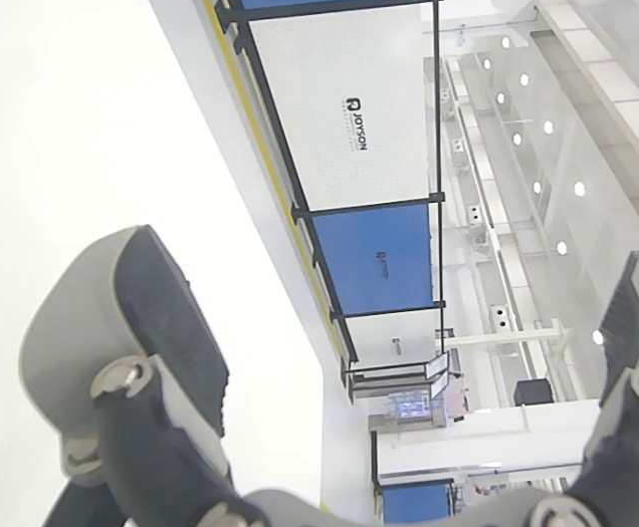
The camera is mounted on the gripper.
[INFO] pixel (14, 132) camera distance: 24.8cm
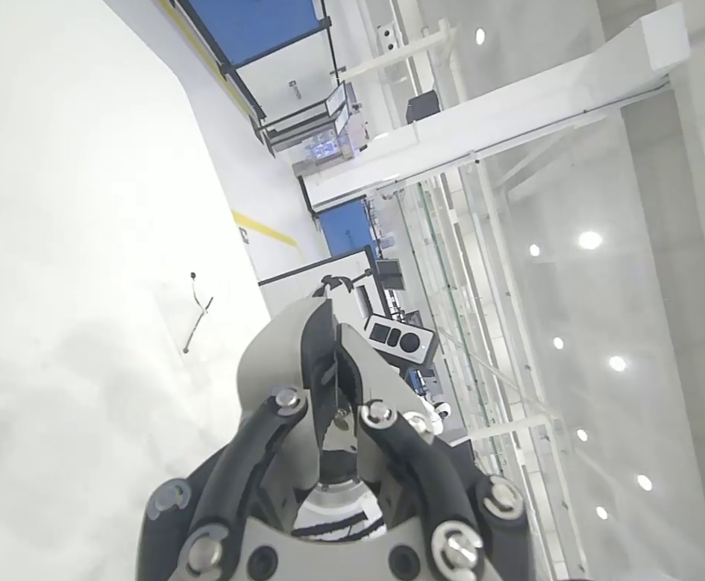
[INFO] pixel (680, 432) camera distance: 305.2cm
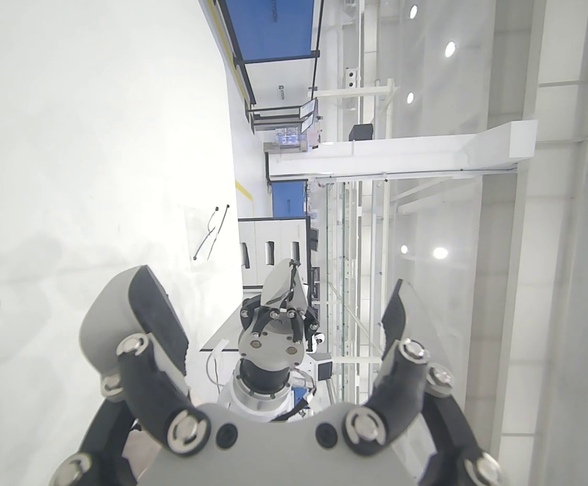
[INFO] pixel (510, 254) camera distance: 294.7cm
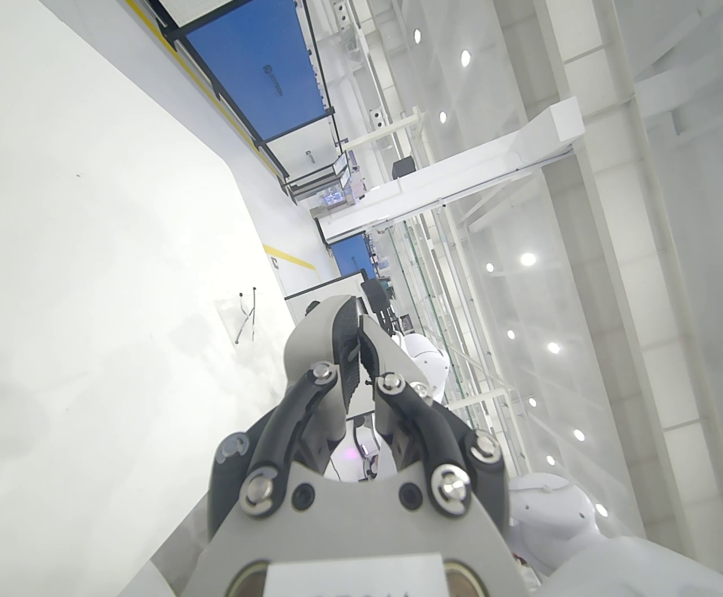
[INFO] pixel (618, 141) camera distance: 232.9cm
